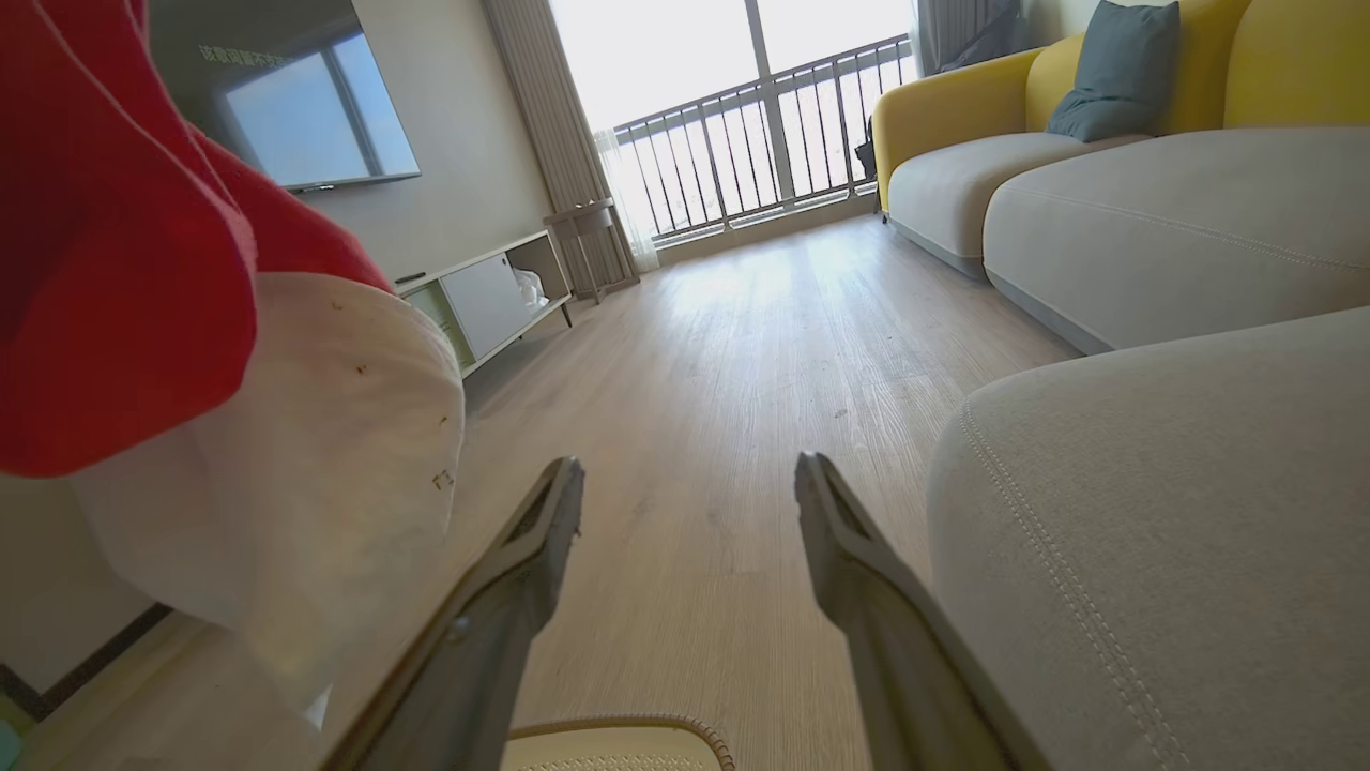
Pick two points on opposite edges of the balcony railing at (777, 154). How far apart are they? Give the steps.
Physical size ≈ 81.3 cm
Edges: (755, 80), (794, 207)
Apparent size = sqrt((794 - 755)^2 + (207 - 80)^2) = 133 px
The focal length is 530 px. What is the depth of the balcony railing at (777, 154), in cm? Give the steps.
Distance from the camera = focal length * physical size / apparent size = 530 * 81.3 / 133 = 324.0 cm
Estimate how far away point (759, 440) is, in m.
1.16
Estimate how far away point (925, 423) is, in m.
1.04
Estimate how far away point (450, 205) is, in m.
2.48
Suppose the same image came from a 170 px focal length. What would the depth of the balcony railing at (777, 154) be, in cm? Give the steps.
Distance from the camera = focal length * physical size / apparent size = 170 * 81.3 / 133 = 103.9 cm
